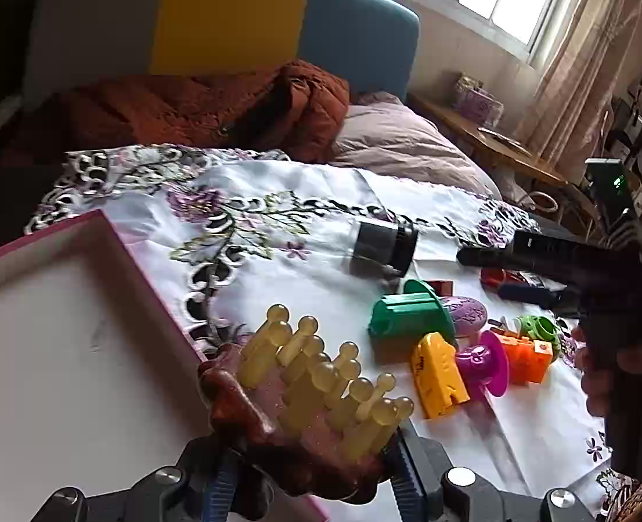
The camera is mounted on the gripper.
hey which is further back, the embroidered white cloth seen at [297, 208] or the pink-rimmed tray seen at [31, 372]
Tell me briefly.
That would be the embroidered white cloth.
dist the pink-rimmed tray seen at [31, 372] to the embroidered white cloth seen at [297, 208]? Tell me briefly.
I'd say 0.321 m.
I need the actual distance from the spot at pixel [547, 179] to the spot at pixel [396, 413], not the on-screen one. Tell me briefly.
Roughly 1.366 m in a straight line.
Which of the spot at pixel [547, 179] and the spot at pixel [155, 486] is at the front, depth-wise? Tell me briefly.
The spot at pixel [155, 486], I think.
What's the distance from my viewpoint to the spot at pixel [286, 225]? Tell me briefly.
Depth: 0.378 m.
